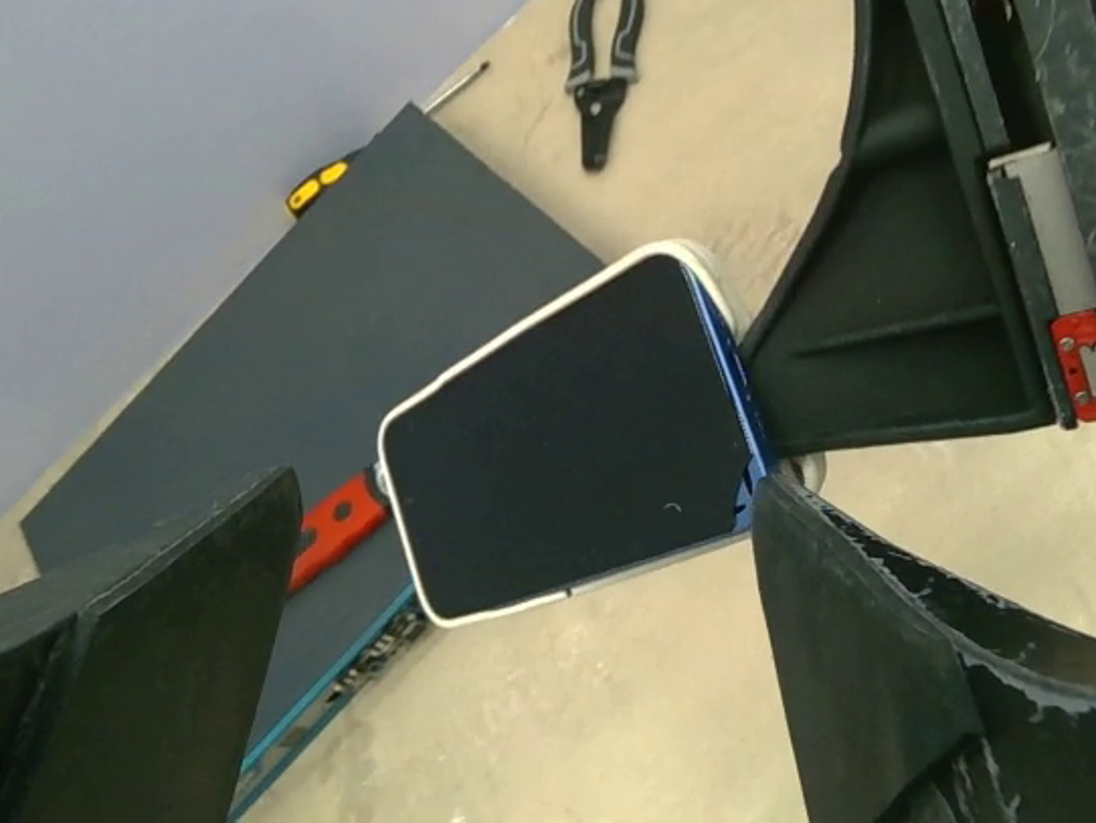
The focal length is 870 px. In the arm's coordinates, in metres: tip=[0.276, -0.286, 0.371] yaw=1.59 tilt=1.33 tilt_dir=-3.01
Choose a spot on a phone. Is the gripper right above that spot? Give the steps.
Phone: at (569, 439)
Spot straight below the gripper: (838, 678)
Gap right in the picture ≈ -0.025 m
Gap up in the picture ≈ 0.037 m
Picture right, in the arm's axes = (cos(yaw), sin(yaw)) = (cos(1.59), sin(1.59)) = (-0.019, 1.000)
Picture up, in the arm's axes = (-sin(yaw), cos(yaw)) = (-1.000, -0.019)
Move = gap right × picture right + gap up × picture up = -0.025 × (-0.019, 1.000) + 0.037 × (-1.000, -0.019) = (-0.037, -0.026) m
New position = tip + move = (0.276, -0.286) + (-0.037, -0.026) = (0.239, -0.312) m
Length of the move = √((-0.037)² + (-0.026)²) = 0.045 m
Lined up (within 0.02 m)? 0.045 ≥ 0.02, so no
